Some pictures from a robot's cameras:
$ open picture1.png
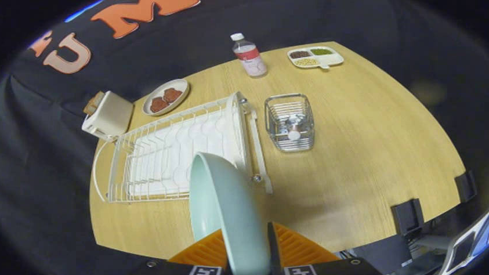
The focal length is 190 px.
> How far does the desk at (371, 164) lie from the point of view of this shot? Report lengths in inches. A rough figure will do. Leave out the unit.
12
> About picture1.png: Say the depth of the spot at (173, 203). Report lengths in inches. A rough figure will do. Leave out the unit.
15
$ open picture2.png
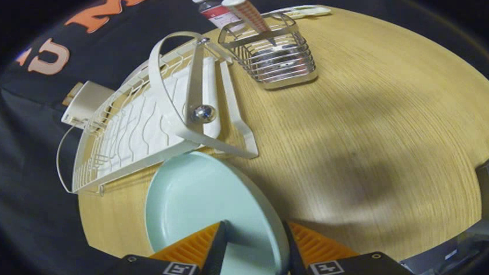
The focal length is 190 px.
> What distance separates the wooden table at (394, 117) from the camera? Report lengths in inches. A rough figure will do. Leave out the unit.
5
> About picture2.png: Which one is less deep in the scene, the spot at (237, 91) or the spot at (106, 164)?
spot at (237, 91)
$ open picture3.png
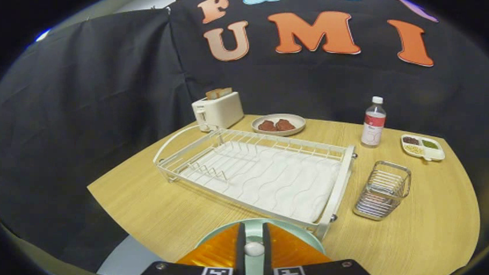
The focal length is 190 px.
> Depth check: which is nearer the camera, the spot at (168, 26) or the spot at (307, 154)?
spot at (307, 154)
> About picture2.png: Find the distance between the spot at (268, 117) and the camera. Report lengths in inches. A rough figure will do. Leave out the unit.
8
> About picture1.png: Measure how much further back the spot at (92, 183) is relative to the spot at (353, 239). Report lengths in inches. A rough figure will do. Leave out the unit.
12
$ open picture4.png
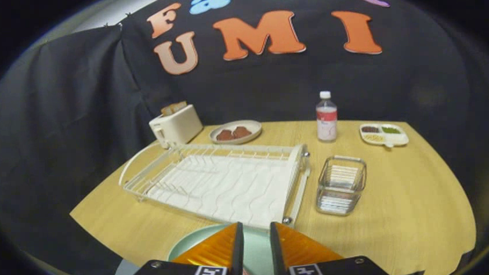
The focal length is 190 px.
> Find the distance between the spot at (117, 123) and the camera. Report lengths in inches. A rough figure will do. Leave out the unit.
37
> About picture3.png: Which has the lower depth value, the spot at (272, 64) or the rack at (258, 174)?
rack at (258, 174)
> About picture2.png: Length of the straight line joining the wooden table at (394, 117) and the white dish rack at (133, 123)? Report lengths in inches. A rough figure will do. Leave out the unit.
17
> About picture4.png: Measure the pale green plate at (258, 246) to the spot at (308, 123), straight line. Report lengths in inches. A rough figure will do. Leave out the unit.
22
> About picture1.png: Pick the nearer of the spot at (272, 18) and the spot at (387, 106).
spot at (387, 106)
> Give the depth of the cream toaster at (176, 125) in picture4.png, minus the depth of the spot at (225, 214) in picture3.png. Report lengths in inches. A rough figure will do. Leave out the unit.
13
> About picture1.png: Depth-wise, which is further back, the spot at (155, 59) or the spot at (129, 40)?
spot at (155, 59)
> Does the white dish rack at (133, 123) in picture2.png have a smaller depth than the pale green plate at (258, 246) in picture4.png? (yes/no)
no
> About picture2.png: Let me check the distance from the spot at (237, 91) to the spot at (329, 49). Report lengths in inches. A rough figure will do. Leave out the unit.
5
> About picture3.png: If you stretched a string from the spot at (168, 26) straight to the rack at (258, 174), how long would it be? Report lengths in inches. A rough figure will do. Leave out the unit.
43
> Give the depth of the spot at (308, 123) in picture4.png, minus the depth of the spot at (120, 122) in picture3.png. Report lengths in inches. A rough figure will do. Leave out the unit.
-8
